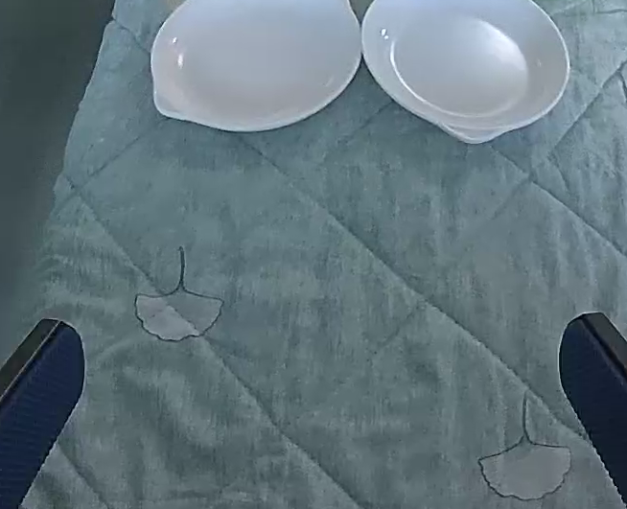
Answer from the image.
### Where in the image can you see a white eared plate?
(x=253, y=50)

### Does this frame include the teal quilted table? (Y/N)
Y.

### What's the depth to pixel (x=305, y=321)? Tell me briefly.
Maybe 34.0cm.

### Checking: how far is pixel (x=618, y=399) from my camera right now? Tell me briefly.
I'd say 9.2cm.

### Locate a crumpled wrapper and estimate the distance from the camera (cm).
I don't see the crumpled wrapper anywhere in the frame.

### Locate a white deep plate and estimate the distance from the camera (cm).
(x=464, y=57), 41.5cm

